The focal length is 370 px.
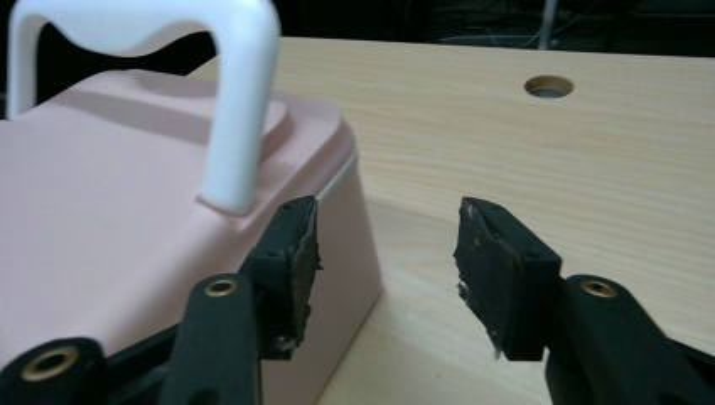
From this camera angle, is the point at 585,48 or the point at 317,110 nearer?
the point at 317,110

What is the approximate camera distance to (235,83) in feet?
0.420

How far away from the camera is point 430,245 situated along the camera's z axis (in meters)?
0.285

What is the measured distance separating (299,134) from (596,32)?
74.97 inches

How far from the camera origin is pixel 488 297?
3.28 inches

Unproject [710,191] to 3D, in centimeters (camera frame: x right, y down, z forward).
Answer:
(26.2, -0.8, 27.0)

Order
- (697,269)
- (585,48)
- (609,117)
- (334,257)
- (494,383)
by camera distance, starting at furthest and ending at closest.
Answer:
(585,48) → (609,117) → (697,269) → (494,383) → (334,257)

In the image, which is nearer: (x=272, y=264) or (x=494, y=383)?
(x=272, y=264)

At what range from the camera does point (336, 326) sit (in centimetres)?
21.4

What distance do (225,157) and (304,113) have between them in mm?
55

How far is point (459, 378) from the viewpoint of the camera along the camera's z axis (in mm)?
216

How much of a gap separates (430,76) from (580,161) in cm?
21.4

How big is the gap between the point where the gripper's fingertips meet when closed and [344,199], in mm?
66

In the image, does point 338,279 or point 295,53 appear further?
point 295,53

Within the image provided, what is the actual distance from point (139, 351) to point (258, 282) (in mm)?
23

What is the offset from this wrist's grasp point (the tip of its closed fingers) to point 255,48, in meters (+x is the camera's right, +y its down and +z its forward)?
(-0.044, -0.060, 0.014)

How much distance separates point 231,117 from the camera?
131 millimetres

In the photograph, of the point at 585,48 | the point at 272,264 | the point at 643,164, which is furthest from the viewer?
the point at 585,48

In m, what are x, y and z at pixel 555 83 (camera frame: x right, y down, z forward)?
(0.226, -0.135, 0.415)

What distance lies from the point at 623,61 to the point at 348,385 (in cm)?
44.4

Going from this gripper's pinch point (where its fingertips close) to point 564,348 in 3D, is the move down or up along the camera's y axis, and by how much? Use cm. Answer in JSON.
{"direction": "down", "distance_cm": 2.1}

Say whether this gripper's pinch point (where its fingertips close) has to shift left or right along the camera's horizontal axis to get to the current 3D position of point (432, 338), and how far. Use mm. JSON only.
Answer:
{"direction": "right", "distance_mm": 40}

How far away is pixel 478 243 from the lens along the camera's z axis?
0.088 m

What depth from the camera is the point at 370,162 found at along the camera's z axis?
0.367 metres

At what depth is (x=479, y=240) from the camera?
0.287 feet

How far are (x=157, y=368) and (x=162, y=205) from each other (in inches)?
3.66

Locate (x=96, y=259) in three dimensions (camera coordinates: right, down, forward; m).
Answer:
(-0.092, 0.020, 0.129)
